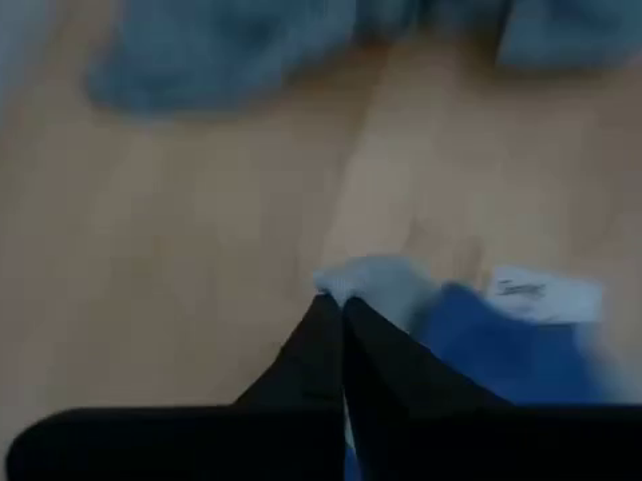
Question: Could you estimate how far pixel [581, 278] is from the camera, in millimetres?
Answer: That's 230 millimetres.

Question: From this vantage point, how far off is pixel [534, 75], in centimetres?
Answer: 25.8 centimetres from the camera.

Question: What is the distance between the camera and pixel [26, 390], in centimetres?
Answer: Its depth is about 20.4 centimetres.

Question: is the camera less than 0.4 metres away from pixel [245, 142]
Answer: yes

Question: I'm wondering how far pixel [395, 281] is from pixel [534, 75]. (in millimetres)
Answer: Looks like 151 millimetres.

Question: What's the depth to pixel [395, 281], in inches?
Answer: About 8.8 inches from the camera.

